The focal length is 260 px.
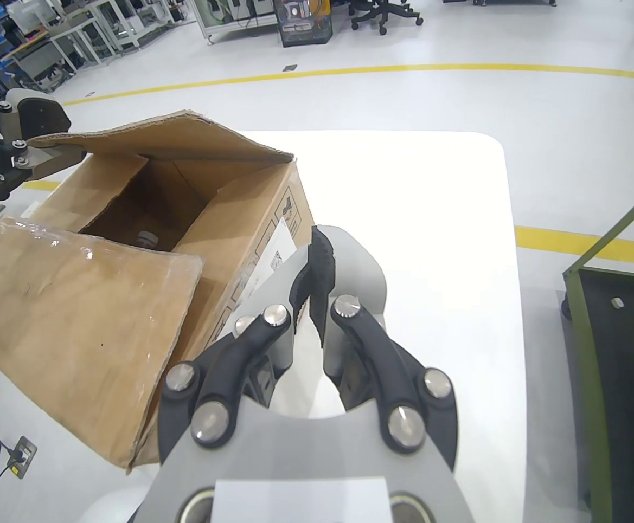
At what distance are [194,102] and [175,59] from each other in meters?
1.380

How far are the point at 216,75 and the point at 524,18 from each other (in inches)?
113.22

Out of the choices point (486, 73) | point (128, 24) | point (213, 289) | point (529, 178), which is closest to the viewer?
point (213, 289)

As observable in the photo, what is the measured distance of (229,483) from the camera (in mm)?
49

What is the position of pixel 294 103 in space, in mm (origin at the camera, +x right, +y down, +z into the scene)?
(-168, -1140, 1788)

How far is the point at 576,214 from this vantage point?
0.970 m

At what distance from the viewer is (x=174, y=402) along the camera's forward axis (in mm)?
65

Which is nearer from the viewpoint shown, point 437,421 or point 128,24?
point 437,421

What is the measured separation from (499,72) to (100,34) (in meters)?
5.085

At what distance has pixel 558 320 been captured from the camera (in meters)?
0.801

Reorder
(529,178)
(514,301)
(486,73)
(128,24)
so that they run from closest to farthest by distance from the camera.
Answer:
1. (514,301)
2. (529,178)
3. (486,73)
4. (128,24)

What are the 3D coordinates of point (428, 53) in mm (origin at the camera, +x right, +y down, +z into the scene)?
(859, -1610, 1842)

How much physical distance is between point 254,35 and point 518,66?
269.4cm

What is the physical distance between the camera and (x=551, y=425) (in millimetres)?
677

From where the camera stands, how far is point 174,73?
2.585 metres

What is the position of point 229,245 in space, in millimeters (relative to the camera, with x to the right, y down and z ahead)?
(-67, -13, 198)

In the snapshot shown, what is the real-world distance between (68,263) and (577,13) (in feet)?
12.667

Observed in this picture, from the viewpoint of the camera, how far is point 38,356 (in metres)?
0.165

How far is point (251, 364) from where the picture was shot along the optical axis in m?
0.075

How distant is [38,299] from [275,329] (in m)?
0.223

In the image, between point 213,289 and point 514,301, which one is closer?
point 213,289

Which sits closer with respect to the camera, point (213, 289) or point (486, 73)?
point (213, 289)

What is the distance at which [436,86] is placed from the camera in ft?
5.211
